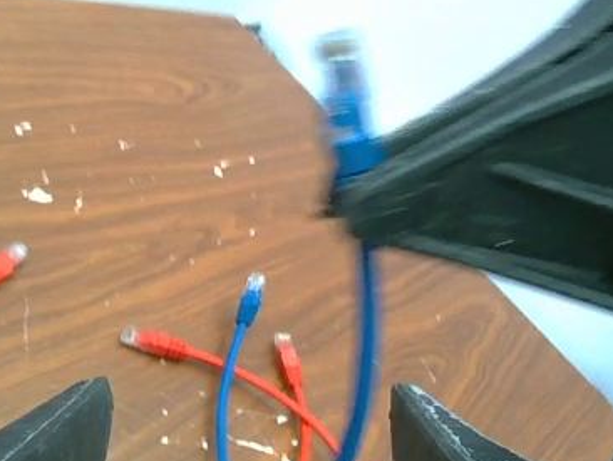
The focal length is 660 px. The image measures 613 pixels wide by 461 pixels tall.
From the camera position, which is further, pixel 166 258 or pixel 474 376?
pixel 474 376

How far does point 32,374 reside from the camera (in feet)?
1.175

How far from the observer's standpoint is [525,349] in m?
0.683

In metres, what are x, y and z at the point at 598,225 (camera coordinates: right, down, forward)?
(0.073, -0.001, 0.165)

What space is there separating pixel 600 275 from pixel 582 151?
34 mm

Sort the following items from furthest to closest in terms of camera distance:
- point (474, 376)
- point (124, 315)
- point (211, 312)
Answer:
1. point (474, 376)
2. point (211, 312)
3. point (124, 315)

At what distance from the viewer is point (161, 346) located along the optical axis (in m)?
0.405

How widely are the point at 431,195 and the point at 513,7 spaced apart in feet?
2.244

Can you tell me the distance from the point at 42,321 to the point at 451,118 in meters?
0.311

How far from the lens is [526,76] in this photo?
162 mm

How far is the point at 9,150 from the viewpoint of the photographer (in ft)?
1.581

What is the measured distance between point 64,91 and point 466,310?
44.0cm

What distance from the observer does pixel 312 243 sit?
609 mm

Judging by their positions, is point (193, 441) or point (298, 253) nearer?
point (193, 441)

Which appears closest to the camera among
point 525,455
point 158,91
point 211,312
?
point 211,312

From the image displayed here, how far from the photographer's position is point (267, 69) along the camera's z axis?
839 mm

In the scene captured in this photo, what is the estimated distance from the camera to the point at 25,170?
476 mm

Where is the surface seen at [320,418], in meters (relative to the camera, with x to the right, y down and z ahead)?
(0.010, 0.133, 0.453)

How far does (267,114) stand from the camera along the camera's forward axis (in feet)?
2.457

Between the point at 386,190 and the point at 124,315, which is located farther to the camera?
the point at 124,315

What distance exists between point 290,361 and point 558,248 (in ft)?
1.045

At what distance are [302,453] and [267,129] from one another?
1.339 feet

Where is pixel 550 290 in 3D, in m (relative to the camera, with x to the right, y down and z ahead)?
(0.060, 0.015, 0.162)
